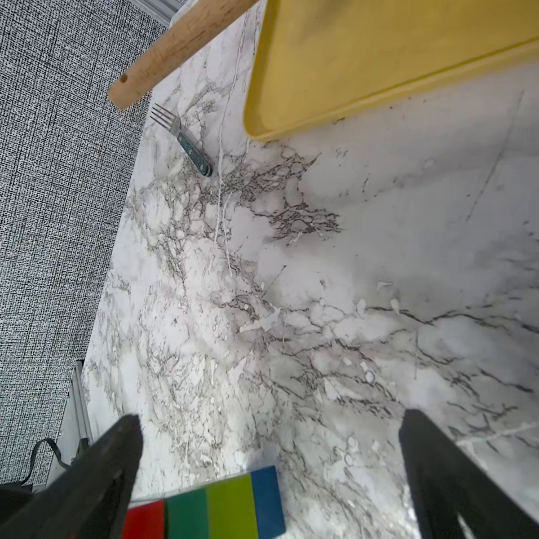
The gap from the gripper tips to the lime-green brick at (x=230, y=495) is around 0.101 m.
